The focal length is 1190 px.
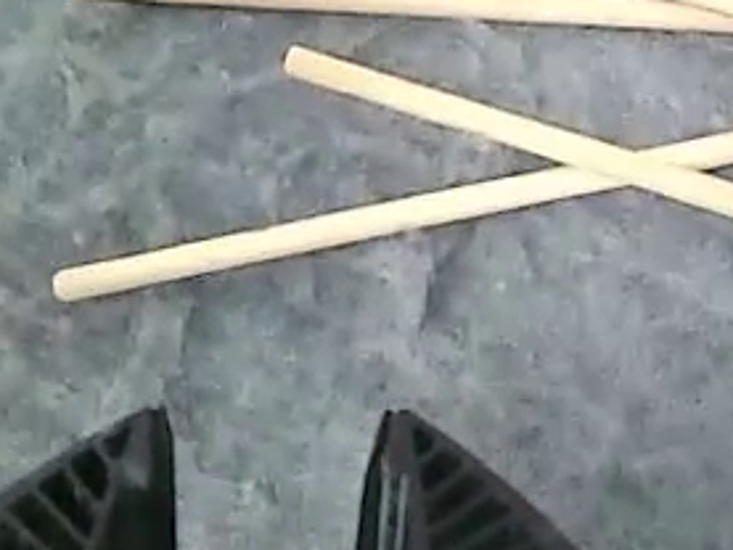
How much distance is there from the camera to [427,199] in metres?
0.217

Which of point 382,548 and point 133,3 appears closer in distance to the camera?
point 382,548

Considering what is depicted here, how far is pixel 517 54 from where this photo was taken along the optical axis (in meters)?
0.228

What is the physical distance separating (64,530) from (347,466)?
0.098 metres

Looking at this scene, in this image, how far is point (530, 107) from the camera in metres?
0.224

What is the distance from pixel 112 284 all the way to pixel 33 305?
1.5cm

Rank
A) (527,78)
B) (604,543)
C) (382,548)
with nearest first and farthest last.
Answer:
(382,548)
(604,543)
(527,78)

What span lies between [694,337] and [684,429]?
0.016 metres

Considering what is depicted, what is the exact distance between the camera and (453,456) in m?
0.128

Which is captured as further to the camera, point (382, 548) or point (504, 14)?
point (504, 14)

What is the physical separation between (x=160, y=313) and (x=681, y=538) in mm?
96

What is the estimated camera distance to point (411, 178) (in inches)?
8.66

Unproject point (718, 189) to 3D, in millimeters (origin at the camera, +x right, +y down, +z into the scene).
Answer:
(62, -15, 216)

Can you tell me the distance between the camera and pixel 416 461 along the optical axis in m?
0.128

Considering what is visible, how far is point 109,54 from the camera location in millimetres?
228

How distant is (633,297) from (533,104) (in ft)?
0.133

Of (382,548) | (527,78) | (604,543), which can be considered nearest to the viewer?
(382,548)

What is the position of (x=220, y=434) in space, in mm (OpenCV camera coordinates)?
(-25, 28, 206)

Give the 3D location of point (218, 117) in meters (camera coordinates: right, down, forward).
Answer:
(-0.028, -0.030, 0.223)

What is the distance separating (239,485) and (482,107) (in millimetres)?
82

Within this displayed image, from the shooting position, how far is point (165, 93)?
22.5 centimetres

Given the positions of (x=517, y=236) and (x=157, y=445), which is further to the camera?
(x=517, y=236)

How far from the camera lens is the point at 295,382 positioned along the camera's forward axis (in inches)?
8.21
